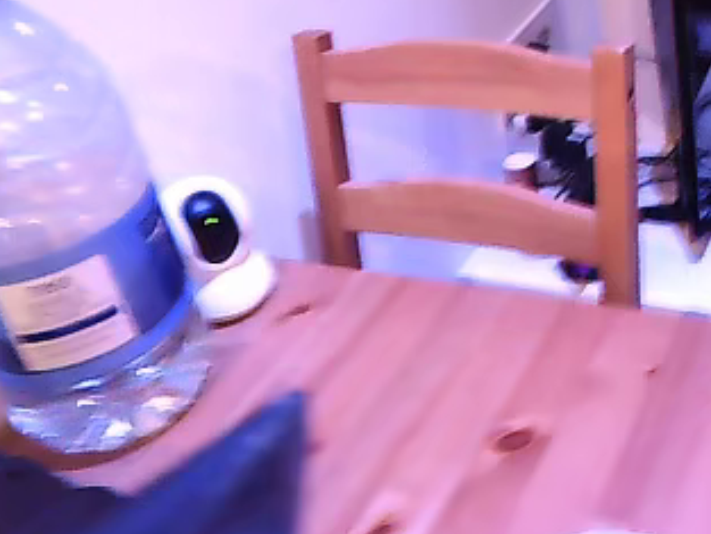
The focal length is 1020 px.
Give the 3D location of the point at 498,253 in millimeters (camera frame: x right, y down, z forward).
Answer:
(162, -15, 1164)

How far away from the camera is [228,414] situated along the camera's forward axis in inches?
31.13

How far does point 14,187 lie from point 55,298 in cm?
7.7

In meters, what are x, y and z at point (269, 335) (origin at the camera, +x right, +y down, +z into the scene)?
(-0.069, 0.055, 0.862)

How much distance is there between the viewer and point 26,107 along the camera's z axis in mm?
673

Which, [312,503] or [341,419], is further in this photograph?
[341,419]

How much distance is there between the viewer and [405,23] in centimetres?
124.5

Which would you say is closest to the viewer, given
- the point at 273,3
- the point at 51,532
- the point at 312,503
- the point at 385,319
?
the point at 51,532

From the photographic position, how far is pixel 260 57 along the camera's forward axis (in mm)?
1030

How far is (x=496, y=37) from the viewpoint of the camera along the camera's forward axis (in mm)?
1447

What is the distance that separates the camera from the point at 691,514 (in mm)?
605

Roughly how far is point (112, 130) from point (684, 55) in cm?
80.4

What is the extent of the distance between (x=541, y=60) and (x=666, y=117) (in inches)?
31.32

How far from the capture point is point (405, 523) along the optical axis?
66.0 centimetres

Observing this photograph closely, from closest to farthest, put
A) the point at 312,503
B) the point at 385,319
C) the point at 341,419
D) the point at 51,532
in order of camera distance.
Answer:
the point at 51,532 → the point at 312,503 → the point at 341,419 → the point at 385,319

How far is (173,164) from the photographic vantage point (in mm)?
953

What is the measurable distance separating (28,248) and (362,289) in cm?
29.0

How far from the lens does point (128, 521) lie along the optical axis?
0.102m

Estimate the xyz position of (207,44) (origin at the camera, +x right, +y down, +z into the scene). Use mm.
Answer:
(-135, -206, 964)

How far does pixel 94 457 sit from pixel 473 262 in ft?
1.698

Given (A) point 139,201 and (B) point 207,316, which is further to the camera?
(B) point 207,316

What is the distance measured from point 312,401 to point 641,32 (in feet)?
3.232

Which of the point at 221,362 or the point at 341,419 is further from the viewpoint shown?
the point at 221,362
